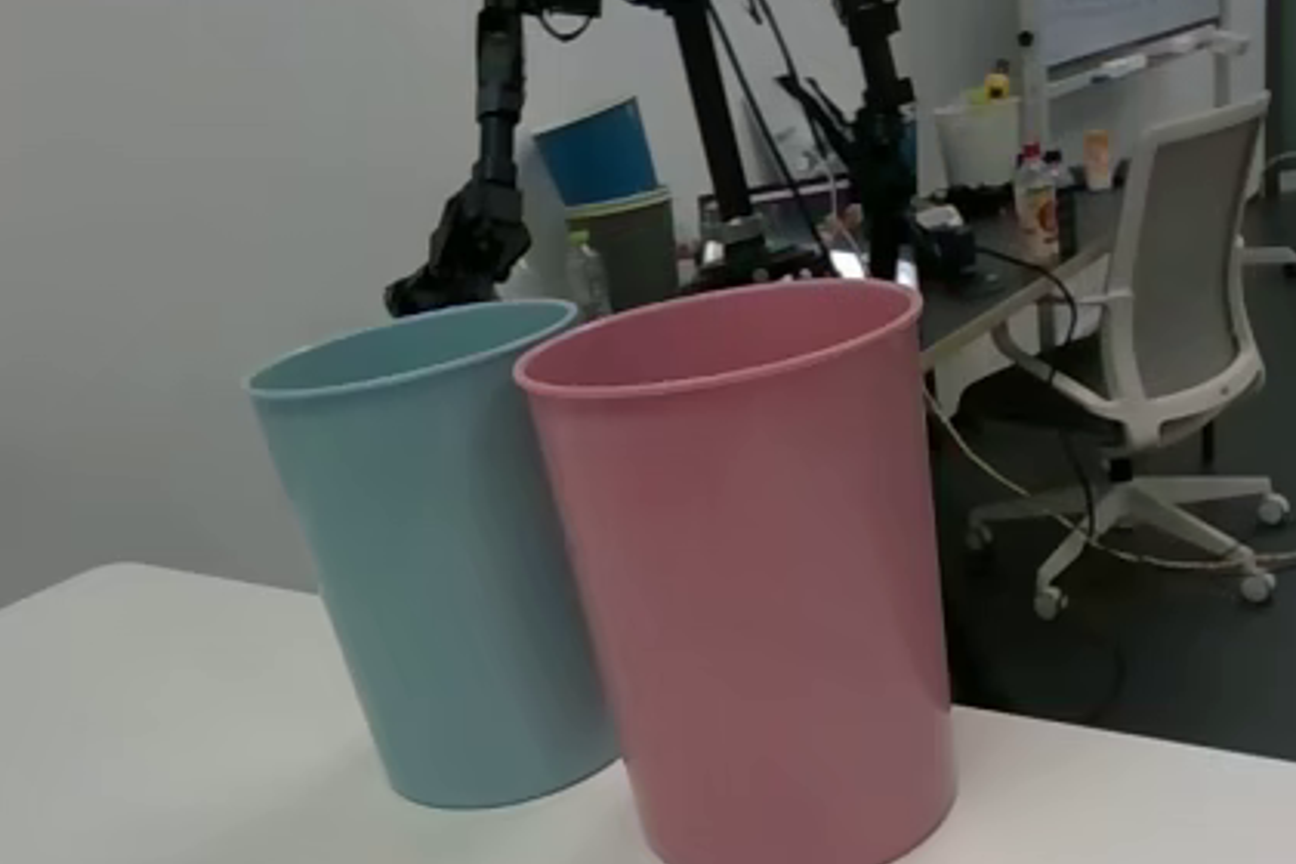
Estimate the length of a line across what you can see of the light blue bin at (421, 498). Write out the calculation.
True size ≈ 26.8 cm
Edges: (403, 322), (544, 792)
Size in pixels = √((544 − 403)² + (792 − 322)²) = 491 px
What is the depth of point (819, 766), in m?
0.485
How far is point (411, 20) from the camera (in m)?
1.946
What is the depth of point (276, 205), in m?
1.792
